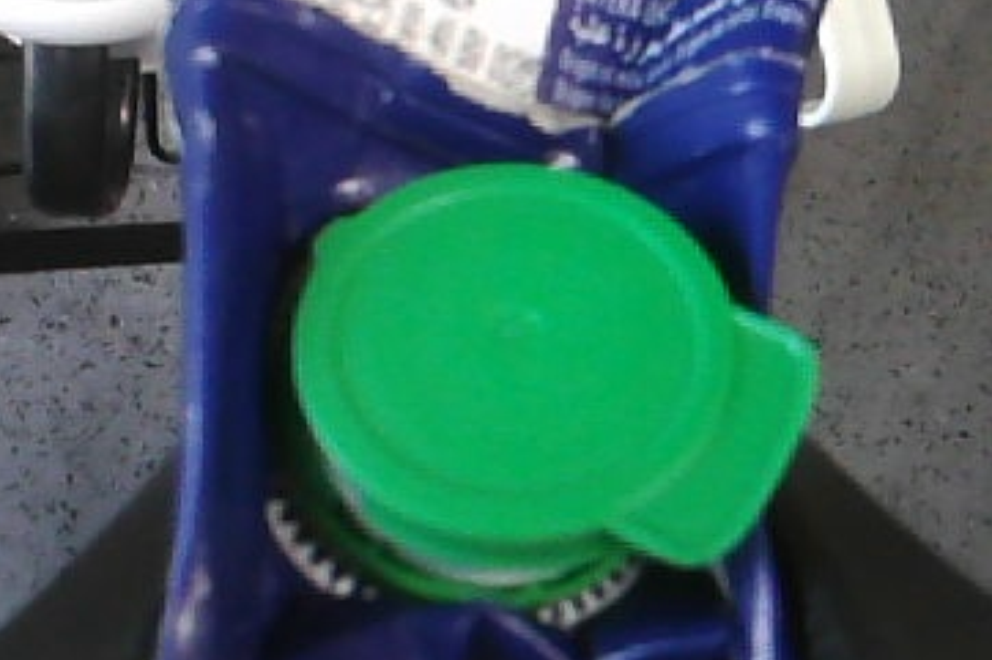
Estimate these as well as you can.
What would you say the width of the green cap @ (543,395) is? I need it in mm. Just the number. 32
